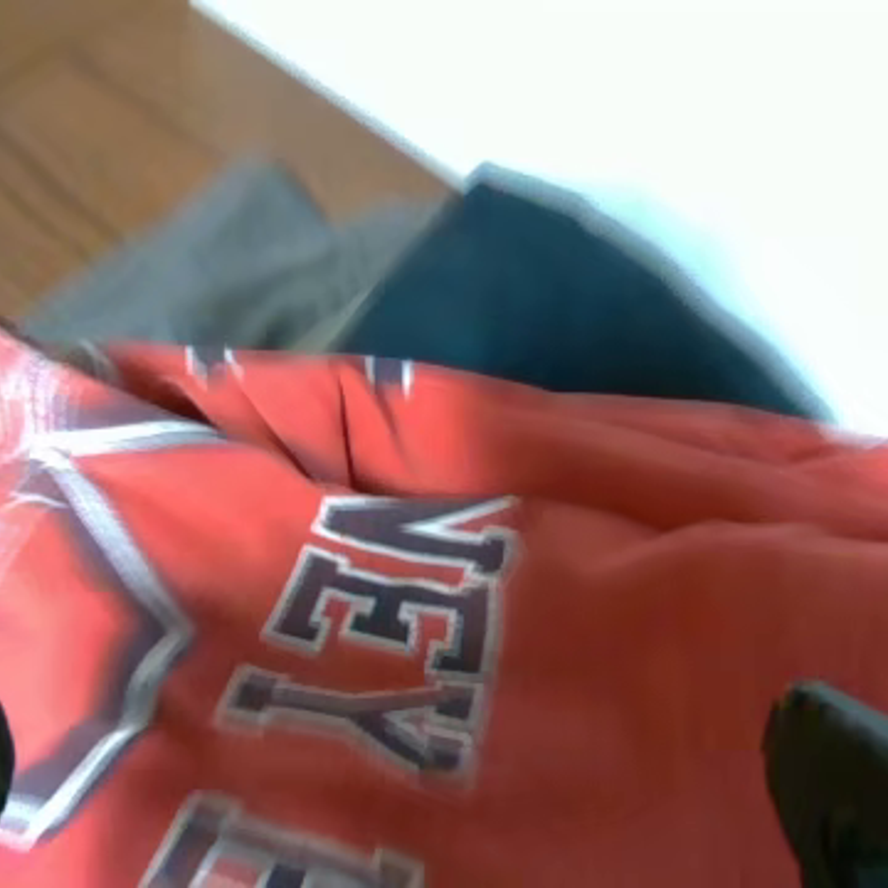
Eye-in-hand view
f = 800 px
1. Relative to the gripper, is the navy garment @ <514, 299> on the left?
No
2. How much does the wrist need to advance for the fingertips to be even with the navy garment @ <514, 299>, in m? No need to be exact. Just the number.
0.20
